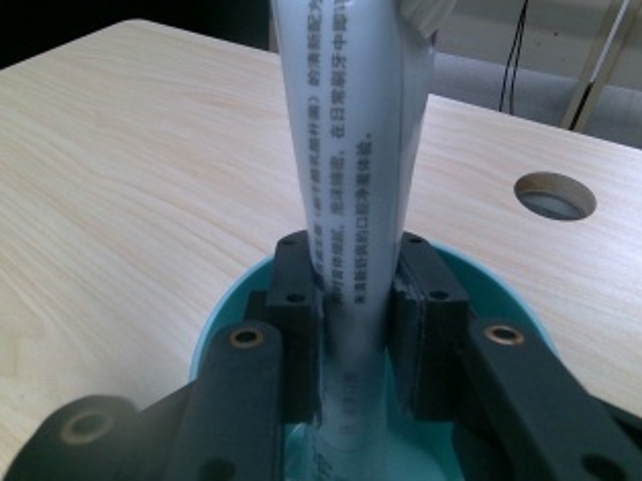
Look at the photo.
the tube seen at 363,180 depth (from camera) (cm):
7
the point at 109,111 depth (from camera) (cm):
40
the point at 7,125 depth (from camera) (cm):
39
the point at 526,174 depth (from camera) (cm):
31
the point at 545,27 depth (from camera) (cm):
123
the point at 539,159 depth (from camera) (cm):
32
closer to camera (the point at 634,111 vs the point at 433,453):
point at 433,453
